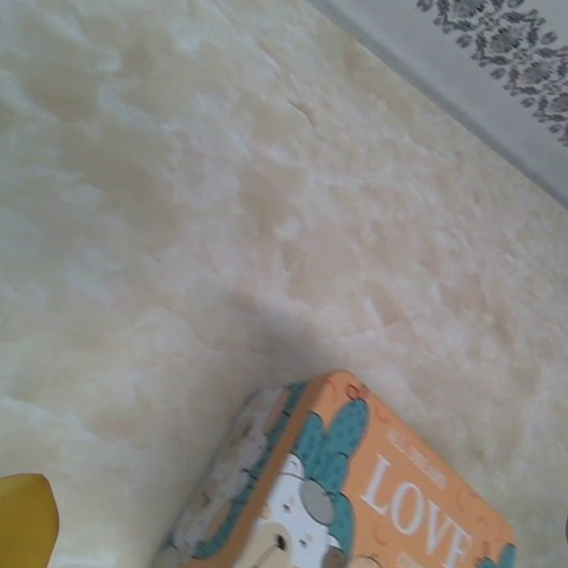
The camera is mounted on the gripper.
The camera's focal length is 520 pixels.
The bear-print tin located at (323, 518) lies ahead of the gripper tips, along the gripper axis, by 3.7 inches.
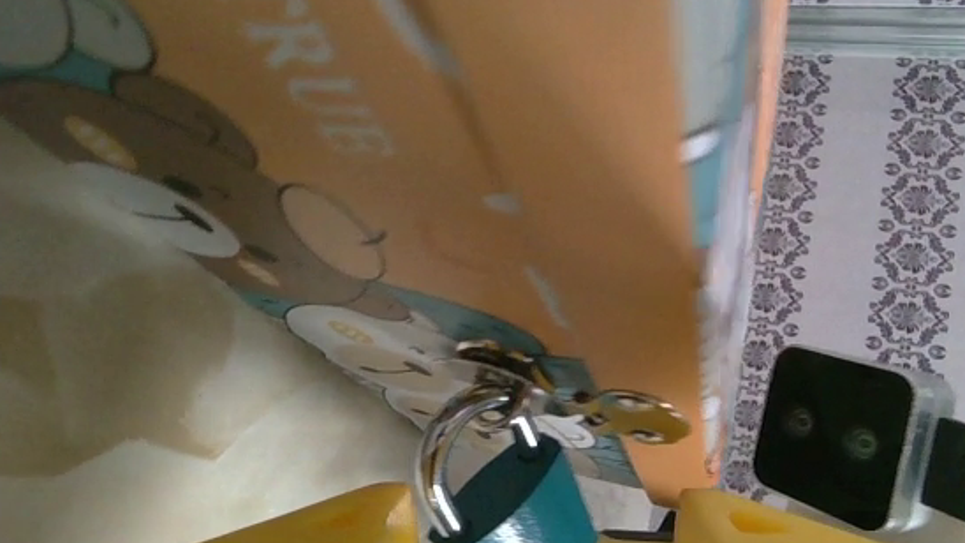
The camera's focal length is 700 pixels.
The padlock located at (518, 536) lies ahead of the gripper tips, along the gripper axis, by 0.3 inches.
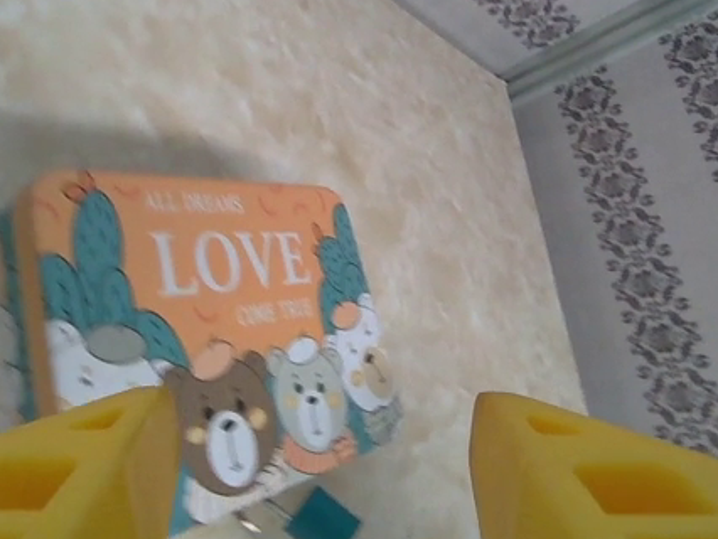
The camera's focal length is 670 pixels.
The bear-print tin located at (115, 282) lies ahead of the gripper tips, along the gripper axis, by 4.9 inches.
